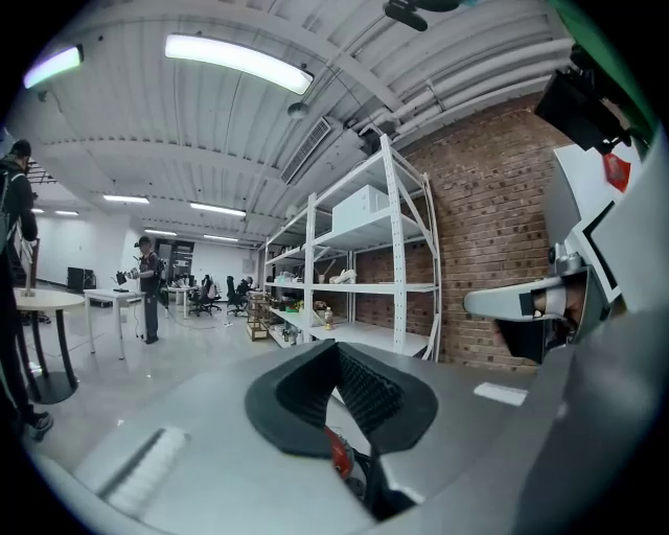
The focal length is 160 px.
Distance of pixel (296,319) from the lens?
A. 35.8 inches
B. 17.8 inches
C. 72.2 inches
C
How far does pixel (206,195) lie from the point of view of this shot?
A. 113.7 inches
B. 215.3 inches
A
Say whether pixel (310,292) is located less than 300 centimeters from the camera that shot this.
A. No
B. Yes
B
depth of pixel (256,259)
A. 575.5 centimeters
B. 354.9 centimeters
A
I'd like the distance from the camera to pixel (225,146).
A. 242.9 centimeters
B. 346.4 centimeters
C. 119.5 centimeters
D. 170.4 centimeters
D
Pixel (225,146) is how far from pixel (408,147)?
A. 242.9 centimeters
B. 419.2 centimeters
A
